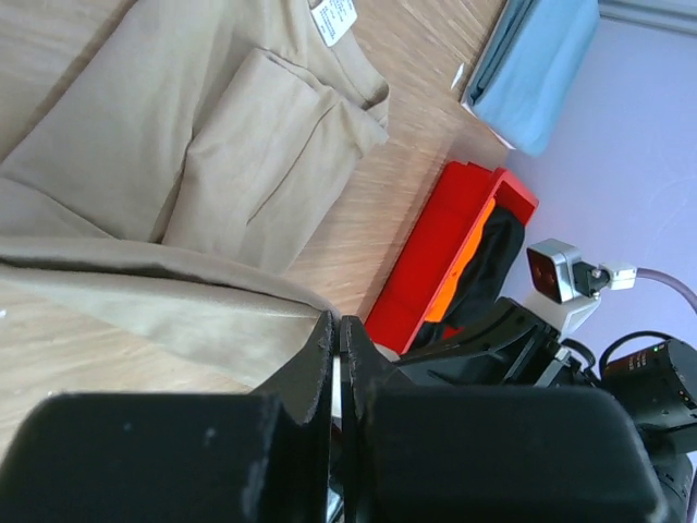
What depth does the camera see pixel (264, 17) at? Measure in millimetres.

261 millimetres from the camera.

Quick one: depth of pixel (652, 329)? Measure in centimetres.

Approximately 67.4 centimetres.

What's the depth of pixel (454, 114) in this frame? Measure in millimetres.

Estimated at 518 millimetres.

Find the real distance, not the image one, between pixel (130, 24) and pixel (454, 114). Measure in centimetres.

Close to 39.4 centimetres.

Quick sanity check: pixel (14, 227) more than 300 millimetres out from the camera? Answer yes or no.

no

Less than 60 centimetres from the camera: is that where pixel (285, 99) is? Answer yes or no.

yes

